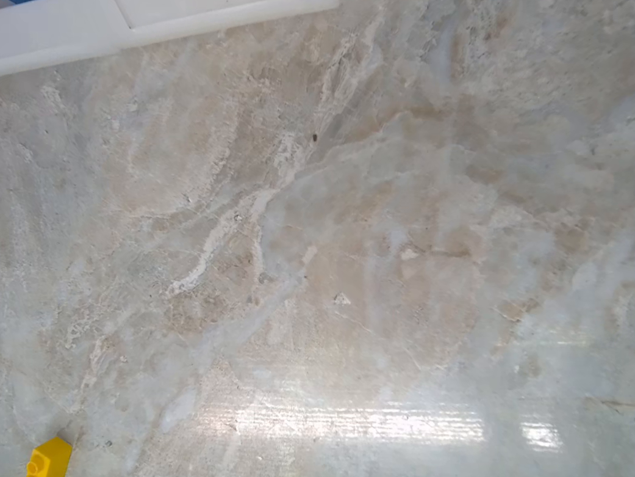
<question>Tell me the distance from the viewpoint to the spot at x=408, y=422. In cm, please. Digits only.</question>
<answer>21.8</answer>
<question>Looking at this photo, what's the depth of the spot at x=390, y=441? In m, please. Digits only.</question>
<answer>0.221</answer>
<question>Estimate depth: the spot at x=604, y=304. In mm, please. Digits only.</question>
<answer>193</answer>
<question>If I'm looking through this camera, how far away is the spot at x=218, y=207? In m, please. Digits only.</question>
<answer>0.244</answer>
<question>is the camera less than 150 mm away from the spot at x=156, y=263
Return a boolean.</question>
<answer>false</answer>
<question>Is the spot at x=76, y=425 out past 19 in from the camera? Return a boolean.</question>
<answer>false</answer>
